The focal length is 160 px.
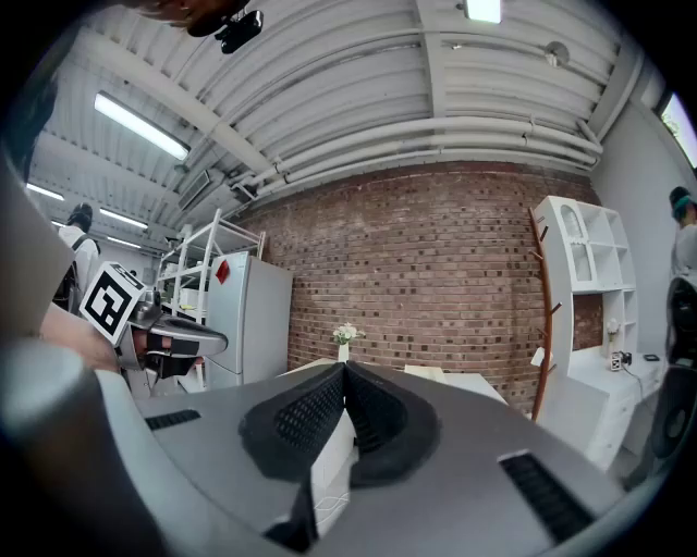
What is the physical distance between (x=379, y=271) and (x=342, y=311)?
0.44 meters

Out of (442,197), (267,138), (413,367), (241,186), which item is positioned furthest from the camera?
(241,186)

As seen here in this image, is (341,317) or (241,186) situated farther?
(241,186)

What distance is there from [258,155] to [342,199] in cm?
113.8

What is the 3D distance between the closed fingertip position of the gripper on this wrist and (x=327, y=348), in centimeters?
133.1

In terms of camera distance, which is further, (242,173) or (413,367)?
(242,173)

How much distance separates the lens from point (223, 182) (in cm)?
162.9

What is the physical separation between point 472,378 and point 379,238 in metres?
1.22

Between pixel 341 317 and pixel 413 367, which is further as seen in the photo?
pixel 341 317

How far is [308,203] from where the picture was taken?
1.68 meters

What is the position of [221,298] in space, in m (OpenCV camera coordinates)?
(-0.937, 0.133, 1.037)

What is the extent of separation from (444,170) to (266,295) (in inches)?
73.87

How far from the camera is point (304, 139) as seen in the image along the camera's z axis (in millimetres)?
1400

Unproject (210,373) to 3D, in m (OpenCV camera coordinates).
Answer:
(-1.153, 0.781, 1.026)

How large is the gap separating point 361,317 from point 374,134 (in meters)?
1.46

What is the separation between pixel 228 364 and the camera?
928mm

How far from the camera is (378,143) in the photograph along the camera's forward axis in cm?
124.6

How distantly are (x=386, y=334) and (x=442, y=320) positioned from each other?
1.384ft

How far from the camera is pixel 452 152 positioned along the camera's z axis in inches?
42.04

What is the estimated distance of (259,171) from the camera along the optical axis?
158.3cm

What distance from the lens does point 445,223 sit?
3.756 feet

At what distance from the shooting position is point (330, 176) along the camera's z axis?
159.3 cm

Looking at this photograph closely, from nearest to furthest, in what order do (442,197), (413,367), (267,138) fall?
(413,367), (442,197), (267,138)

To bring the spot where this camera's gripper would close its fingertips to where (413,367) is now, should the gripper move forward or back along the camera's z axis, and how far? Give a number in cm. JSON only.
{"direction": "forward", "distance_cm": 89.5}

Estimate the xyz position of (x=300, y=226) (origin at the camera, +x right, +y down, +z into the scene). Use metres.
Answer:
(-0.513, -0.570, 1.656)

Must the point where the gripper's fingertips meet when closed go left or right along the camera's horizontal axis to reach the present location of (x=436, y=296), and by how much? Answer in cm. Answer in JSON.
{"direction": "right", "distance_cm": 63.6}

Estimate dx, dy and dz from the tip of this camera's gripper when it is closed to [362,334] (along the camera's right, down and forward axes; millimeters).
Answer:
(113, 367, 1134)
